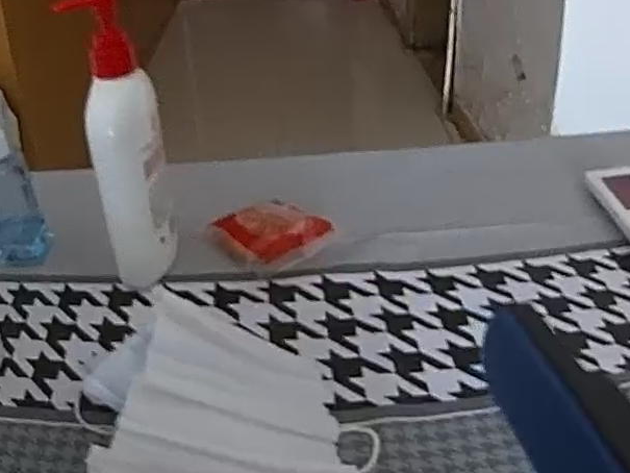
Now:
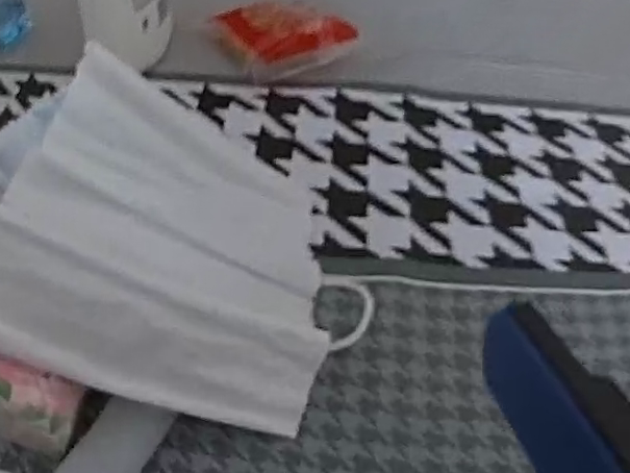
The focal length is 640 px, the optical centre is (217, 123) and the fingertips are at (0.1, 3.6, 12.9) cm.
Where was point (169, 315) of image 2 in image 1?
out of view
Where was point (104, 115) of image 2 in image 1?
[184, 345]
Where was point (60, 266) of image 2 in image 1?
[175, 455]
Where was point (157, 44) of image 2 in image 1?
[170, 252]
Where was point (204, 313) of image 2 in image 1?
[275, 469]
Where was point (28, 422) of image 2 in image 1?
out of view
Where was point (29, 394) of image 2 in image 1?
out of view
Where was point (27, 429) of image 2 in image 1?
out of view
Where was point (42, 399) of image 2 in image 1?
out of view
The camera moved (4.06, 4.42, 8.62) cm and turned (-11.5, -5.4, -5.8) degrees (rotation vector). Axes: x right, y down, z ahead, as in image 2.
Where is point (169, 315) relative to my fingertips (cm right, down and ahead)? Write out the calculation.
Same point in image 1: out of view, so can't triangulate
Estimated depth: about 18.8 cm
Right of the camera: about -1.4 cm
Down from the camera: about 5.8 cm
From the fingertips = (right, down, depth) - fingertips = (-1.4, 5.8, 18.8) - (0.1, 3.6, 12.9) = (-1.5, 2.2, 5.9) cm
Would closing now pinch that exact spot? no
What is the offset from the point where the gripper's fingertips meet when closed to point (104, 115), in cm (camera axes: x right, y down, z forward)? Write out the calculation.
Same point in image 1: (184, 345)
Lens distortion: small
With the camera's turn undone = (184, 345) rotated by (11.5, 5.4, 5.8) degrees = (230, 207)
Shift in x = 230 - 104 = 126 px
Pixels from centre = 230 - 217 = 13 px
Depth = (focal length * move right - pixels from centre * move ahead) / shift = (640 * 4.06 - 13 * 8.62) / 126 = (2598.4 - 112.06) / 126 = 2486.34 / 126 = 19.7 cm
Right of the camera = (x - centre x) * depth / focal length = (104 - 217) * 19.7 / 640 = -3.5 cm
Down from the camera = (y - centre y) * depth / focal length = (115 - 123) * 19.7 / 640 = -0.2 cm
From the fingertips = (right, down, depth) - fingertips = (-3.5, -0.2, 19.7) - (0.1, 3.6, 12.9) = (-3.6, -3.8, 6.8) cm
Would closing now pinch that exact spot? no
